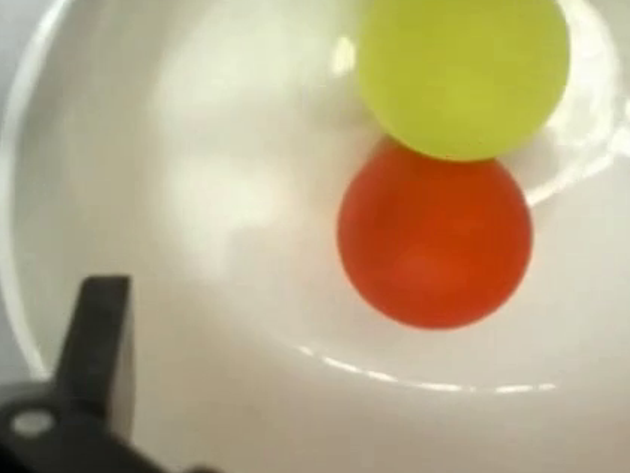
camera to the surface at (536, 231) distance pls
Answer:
0.24 meters
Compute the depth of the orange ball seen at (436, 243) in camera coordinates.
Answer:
0.22 meters
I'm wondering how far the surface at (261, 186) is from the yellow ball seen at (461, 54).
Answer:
0.06 meters
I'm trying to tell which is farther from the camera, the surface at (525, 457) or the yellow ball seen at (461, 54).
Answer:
the surface at (525, 457)
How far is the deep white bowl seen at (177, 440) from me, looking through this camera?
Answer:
0.21 meters
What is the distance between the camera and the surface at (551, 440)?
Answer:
0.25 meters
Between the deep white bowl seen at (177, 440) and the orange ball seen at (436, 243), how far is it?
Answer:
0.06 meters
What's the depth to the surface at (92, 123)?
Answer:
0.18 meters
